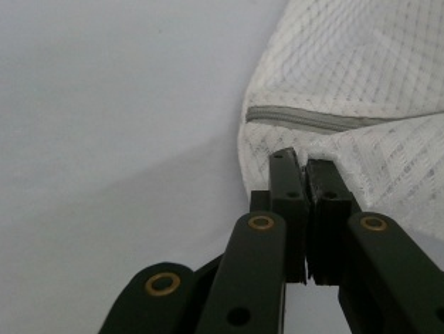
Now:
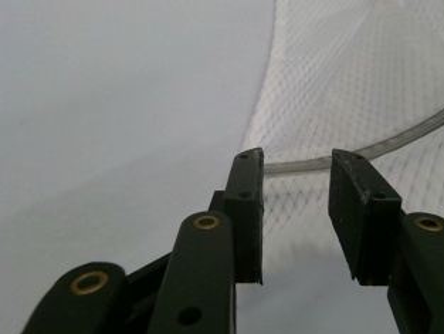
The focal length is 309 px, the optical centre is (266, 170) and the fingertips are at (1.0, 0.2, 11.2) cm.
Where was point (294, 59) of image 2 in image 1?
out of view
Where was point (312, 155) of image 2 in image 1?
[351, 111]
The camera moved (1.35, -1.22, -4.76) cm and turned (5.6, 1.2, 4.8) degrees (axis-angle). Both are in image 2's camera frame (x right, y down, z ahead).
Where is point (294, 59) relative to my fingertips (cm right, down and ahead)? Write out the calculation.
Same point in image 1: out of view, so can't triangulate
Depth by eye ≈ 25.8 cm
Right of the camera = (x − centre x) × depth / focal length = (294 − 266) × 25.8 / 309 = 2.3 cm
Down from the camera = (y − centre y) × depth / focal length = (59 − 170) × 25.8 / 309 = -9.3 cm
Offset = (right, down, depth) − fingertips = (2.3, -9.3, 25.8) − (1.0, 0.2, 11.2) = (1.3, -9.5, 14.6) cm
Between the fingers? no
